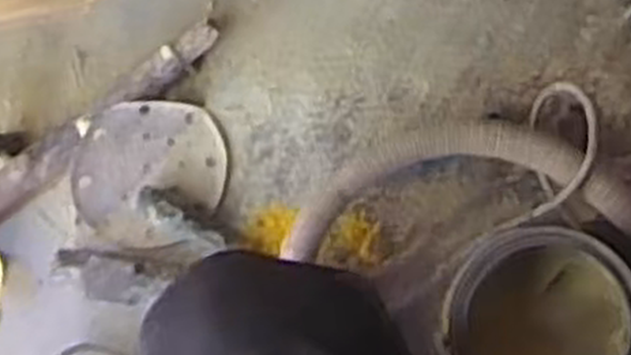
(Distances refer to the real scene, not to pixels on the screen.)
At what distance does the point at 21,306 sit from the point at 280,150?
27.5 cm

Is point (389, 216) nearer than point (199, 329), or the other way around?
point (199, 329)

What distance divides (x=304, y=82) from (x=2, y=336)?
1.178ft

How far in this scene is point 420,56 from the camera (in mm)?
943

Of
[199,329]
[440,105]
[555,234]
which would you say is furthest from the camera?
[440,105]

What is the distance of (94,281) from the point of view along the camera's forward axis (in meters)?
0.929

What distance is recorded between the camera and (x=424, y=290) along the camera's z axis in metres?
0.920

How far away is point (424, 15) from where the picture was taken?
3.099ft

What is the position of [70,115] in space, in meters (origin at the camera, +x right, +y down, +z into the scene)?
(-0.228, -0.060, 0.995)

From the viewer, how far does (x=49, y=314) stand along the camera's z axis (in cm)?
98.1

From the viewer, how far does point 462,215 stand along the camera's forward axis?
36.67 inches

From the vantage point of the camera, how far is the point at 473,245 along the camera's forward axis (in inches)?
35.54

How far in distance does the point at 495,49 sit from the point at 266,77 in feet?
0.706

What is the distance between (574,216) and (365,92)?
0.222m

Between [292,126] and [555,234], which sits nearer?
[555,234]

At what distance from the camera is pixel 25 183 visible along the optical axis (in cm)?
96.2

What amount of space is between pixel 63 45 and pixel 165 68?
0.115 metres

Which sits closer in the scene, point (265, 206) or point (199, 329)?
point (199, 329)

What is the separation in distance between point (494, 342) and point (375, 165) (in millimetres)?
188

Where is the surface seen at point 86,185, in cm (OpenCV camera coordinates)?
(-20.3, 0.5, 95.0)

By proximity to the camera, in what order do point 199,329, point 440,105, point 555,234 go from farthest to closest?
point 440,105, point 555,234, point 199,329

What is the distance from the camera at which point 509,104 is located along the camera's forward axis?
3.050ft

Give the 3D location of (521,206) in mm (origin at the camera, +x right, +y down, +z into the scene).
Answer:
(188, 27, 923)
